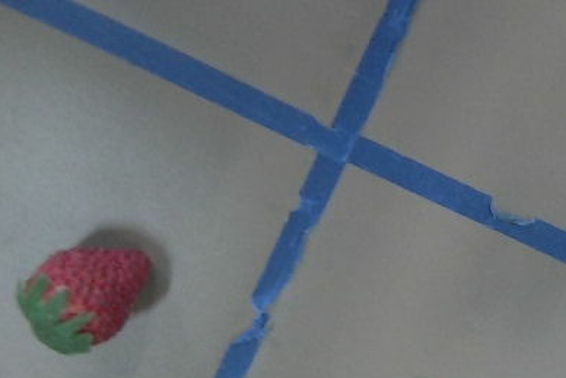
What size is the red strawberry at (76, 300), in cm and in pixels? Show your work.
Actual span ≈ 3.8 cm
Endpoints: (37, 336), (133, 249)
Span in pixels = √((133 - 37)² + (336 - 249)²) = 130 px
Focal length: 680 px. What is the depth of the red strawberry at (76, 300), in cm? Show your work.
Distance from the camera = focal length × actual span / span in pixels = 680 × 3.8 / 130 = 19.9 cm
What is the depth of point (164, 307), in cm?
22.8
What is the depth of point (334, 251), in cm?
22.6
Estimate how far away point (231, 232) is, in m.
0.223
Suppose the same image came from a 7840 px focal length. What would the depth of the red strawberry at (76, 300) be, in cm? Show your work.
Distance from the camera = focal length × actual span / span in pixels = 7840 × 3.8 / 130 = 229.2 cm
